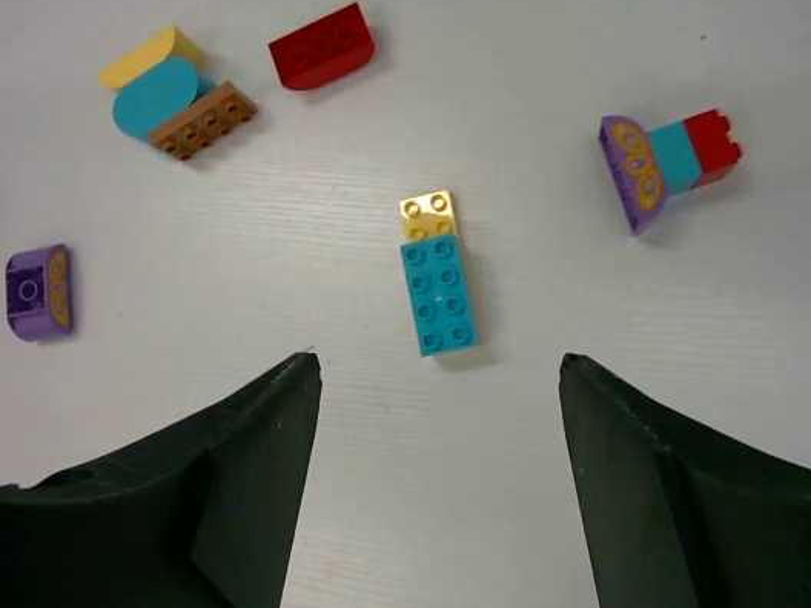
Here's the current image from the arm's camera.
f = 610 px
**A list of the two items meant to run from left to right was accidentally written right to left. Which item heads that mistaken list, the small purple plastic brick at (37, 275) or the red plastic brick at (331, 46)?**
the red plastic brick

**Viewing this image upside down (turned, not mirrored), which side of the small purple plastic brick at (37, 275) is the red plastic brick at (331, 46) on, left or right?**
left

